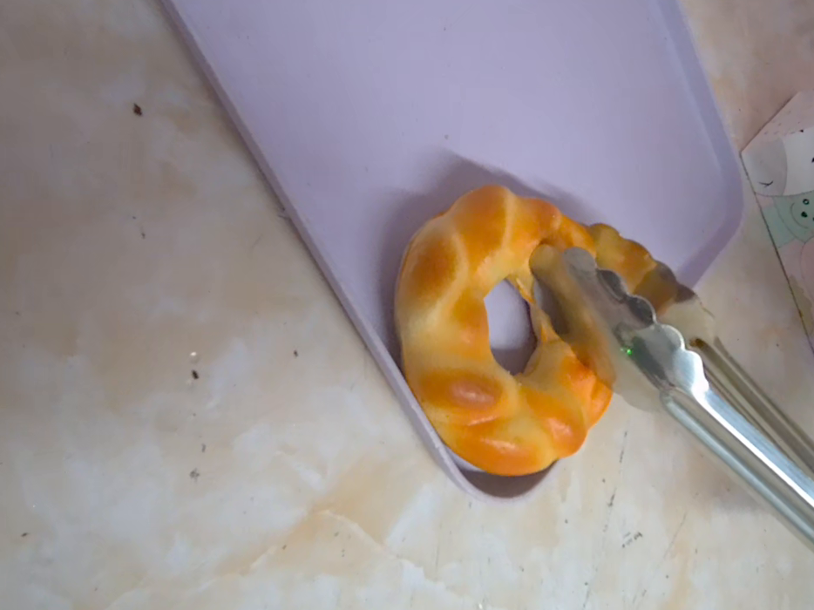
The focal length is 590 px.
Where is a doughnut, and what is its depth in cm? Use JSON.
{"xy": [507, 421], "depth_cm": 21.0}
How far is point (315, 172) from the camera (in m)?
0.205
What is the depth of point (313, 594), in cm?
19.0
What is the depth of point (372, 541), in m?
0.205
